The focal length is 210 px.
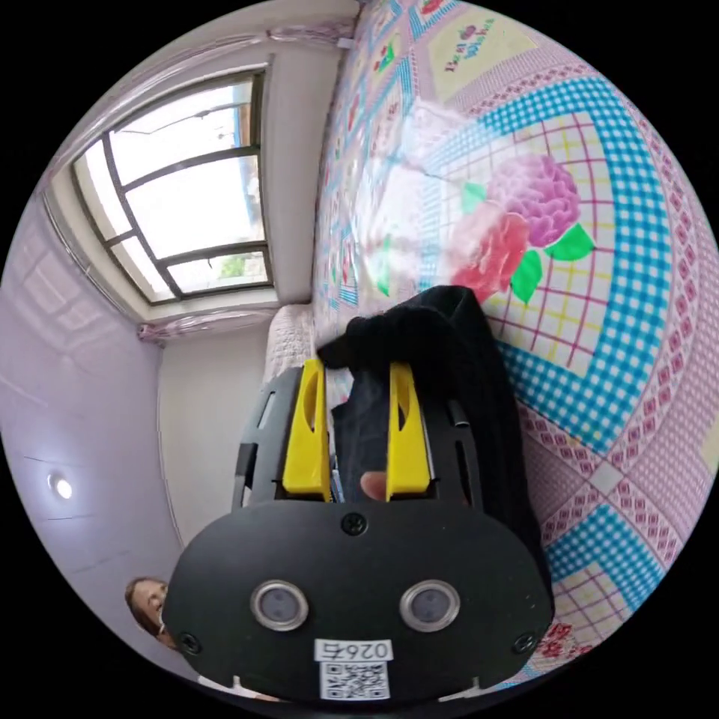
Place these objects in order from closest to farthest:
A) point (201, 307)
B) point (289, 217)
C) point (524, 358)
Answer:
point (524, 358)
point (289, 217)
point (201, 307)

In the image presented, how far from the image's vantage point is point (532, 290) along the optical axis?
130 mm

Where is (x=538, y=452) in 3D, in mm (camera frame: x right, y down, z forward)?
(152, 73, 132)

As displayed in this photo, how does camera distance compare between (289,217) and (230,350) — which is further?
(230,350)

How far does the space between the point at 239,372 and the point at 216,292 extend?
3.515 ft

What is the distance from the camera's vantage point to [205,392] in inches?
93.71

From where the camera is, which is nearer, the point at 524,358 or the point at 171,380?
the point at 524,358

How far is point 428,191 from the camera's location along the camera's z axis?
0.734 ft

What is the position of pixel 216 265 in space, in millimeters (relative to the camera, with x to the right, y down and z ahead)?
(-1616, -1124, 1884)

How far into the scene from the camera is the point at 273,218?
1.41 m

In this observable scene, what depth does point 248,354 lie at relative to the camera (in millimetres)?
2575

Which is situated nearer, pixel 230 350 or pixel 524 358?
pixel 524 358

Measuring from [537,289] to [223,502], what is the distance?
3395 mm

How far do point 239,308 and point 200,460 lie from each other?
6.799 feet

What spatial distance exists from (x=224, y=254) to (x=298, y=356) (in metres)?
1.40

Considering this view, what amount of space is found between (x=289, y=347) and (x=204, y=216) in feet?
5.35

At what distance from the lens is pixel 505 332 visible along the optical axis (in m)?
0.17

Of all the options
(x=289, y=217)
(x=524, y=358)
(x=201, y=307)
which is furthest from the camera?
(x=201, y=307)

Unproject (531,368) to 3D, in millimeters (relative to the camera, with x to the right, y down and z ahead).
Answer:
(142, 2, 142)

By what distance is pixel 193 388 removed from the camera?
2.35 meters

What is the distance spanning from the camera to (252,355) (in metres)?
2.58

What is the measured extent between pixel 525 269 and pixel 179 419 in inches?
135.83

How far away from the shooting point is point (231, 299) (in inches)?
87.48
